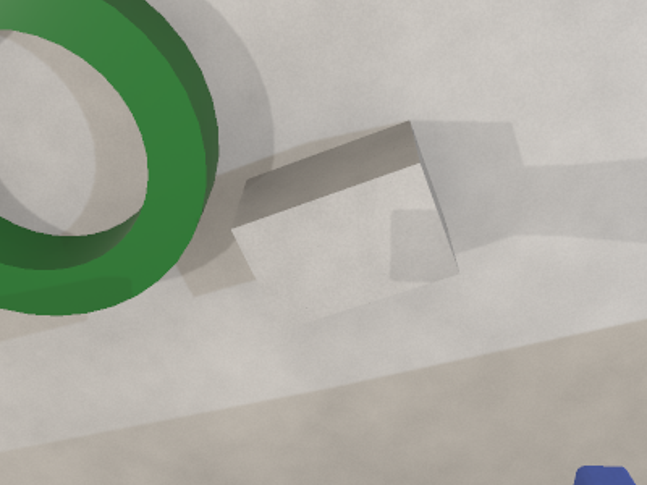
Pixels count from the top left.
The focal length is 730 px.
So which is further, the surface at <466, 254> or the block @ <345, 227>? the surface at <466, 254>
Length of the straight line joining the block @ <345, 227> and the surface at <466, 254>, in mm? 64 mm
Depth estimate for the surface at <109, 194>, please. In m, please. 0.247 m
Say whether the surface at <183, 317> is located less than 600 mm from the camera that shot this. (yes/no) yes
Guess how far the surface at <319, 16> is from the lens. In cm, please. 21.8 cm
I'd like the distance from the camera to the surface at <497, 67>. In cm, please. 22.3 cm
